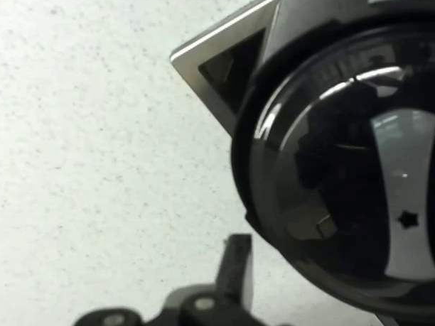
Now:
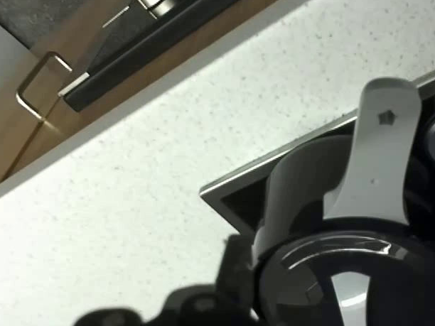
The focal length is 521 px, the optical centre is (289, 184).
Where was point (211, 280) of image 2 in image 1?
[182, 212]
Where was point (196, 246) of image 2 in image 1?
[163, 154]
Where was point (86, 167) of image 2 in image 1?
[9, 9]
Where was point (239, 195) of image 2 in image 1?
[225, 64]
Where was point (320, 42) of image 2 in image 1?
out of view
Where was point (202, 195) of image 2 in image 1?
[174, 61]
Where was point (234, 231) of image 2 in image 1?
[214, 123]
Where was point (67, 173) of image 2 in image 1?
out of view
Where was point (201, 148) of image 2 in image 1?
out of view
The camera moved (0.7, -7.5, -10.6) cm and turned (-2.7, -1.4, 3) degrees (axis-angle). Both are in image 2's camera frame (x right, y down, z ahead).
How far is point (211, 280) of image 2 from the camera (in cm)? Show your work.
Match in image 1: (182, 212)
Lens distortion: small
Corrected for the turn = (182, 212) rotated by (2.7, 1.4, -3) degrees = (196, 193)
Disparity in y = 193 - 280 = -87 px
Pixels from centre = 193 - 184 = 9 px
Depth = (focal length · move down - pixels from centre · move ahead) / disparity = (521 · (-7.5) - 9 · (-10.6)) / (-87) = (-3907.5 - (-95.4)) / (-87) = -3812.1 / (-87) = 43.8 cm
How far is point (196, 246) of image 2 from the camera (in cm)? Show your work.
Match in image 1: (163, 154)
Lens distortion: small
Corrected for the turn = (163, 154) rotated by (2.7, 1.4, -3) degrees = (174, 136)
Disparity in y = 136 - 246 = -110 px
Pixels from centre = 136 - 184 = -48 px
Depth = (focal length · move down - pixels from centre · move ahead) / disparity = (521 · (-7.5) - (-48) · (-10.6)) / (-110) = (-3907.5 - 508.8) / (-110) = -4416.3 / (-110) = 40.1 cm
